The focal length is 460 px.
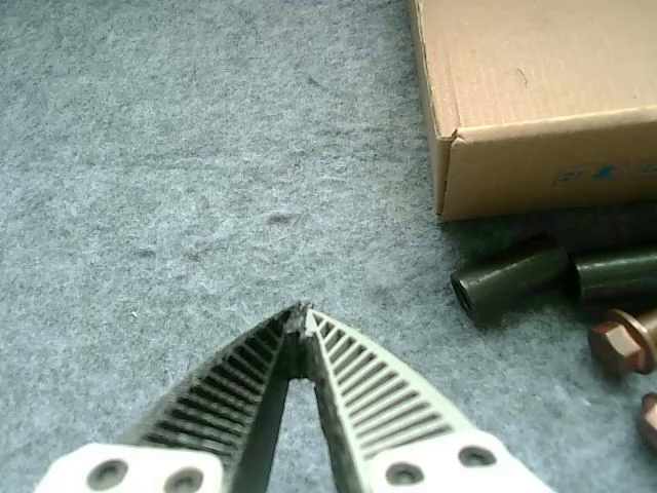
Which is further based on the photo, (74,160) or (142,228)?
(74,160)

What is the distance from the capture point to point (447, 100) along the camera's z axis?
12.9 centimetres

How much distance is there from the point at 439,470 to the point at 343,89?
16.9 cm

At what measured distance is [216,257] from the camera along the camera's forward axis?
0.19m

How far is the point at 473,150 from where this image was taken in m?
0.12

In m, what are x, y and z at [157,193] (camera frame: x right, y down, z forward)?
(-0.075, -0.024, 0.206)

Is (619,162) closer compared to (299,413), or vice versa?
(619,162)

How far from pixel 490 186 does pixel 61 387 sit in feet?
0.57

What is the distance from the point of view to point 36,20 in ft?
0.90

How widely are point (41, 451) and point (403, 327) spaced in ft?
0.47

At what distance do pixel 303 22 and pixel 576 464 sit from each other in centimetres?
21.2

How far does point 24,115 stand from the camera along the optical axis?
24.4cm

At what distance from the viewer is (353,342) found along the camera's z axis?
11.3cm

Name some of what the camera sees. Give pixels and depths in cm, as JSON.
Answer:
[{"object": "cardboard box", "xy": [512, 102], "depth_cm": 18.1}]

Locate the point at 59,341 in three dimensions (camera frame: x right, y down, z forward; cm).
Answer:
(-10.9, 3.8, 18.9)

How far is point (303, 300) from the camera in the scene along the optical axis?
6.76 inches

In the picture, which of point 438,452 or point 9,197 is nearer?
point 438,452

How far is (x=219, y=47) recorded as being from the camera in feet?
0.76
